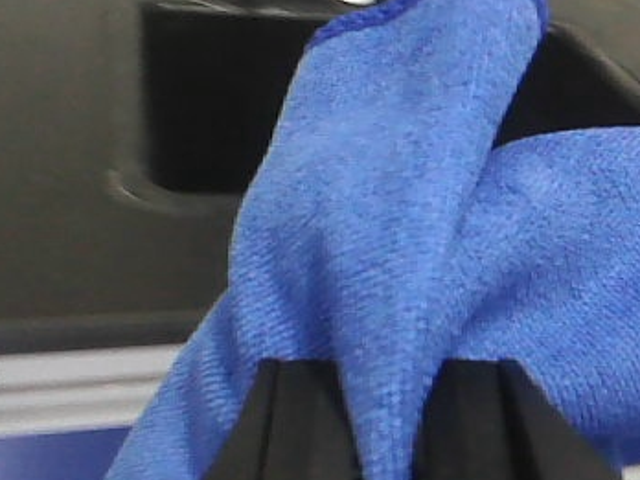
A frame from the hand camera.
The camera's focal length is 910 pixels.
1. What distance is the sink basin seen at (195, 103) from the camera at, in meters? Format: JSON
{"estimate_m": 1.019}
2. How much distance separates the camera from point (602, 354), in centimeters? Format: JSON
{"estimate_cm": 12.4}
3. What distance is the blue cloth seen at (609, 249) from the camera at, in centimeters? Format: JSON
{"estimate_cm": 13.3}
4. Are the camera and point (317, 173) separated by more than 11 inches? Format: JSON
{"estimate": false}
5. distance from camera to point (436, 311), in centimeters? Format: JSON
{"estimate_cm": 11.1}
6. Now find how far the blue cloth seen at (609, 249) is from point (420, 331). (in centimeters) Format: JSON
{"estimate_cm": 4.4}
